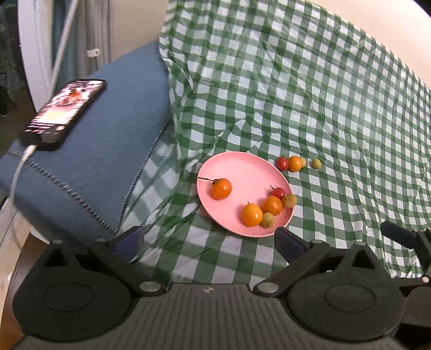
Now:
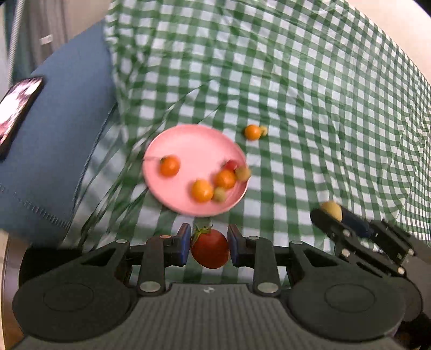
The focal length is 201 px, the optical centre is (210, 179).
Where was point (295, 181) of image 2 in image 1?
[333, 212]
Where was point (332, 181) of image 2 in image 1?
[365, 212]
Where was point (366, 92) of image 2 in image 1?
[393, 127]
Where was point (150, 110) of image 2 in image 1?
[199, 135]
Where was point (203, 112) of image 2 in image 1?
[249, 142]
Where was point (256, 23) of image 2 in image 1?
[296, 60]
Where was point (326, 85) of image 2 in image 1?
[358, 121]
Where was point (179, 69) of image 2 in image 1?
[226, 99]
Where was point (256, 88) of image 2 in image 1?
[295, 123]
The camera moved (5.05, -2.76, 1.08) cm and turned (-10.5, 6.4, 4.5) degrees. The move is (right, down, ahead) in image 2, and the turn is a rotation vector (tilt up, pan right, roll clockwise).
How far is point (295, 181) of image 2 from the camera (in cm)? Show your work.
Match in image 1: (333, 212)
Lens distortion: too large to triangulate
Depth by eye ≈ 43.3 cm
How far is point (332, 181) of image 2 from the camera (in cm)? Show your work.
Match in image 1: (365, 212)
Lens distortion: too large to triangulate
Depth by eye ≈ 45.8 cm
